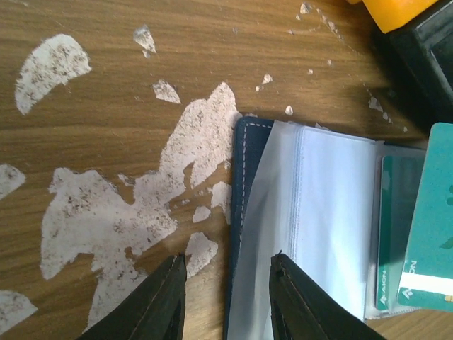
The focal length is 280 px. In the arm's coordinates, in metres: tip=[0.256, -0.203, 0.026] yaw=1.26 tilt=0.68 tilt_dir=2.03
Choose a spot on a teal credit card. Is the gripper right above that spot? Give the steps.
Teal credit card: at (401, 171)
Where the gripper would land: (205, 259)
Error right in the picture ~ 0.114 m
Error up in the picture ~ 0.034 m
Picture right, in the arm's axes = (cos(yaw), sin(yaw)) = (cos(1.26), sin(1.26)) = (0.306, 0.952)
Picture up, in the arm's axes = (-sin(yaw), cos(yaw)) = (-0.952, 0.306)
Move = error right * picture right + error up * picture up = 0.114 * (0.306, 0.952) + 0.034 * (-0.952, 0.306) = (0.003, 0.119) m
New position = tip + move = (0.256, -0.203) + (0.003, 0.119) = (0.259, -0.084) m
Length of the move = sqrt(0.003**2 + 0.119**2) = 0.119 m
Lined up (within 0.02 m)? 0.119 >= 0.02, so no
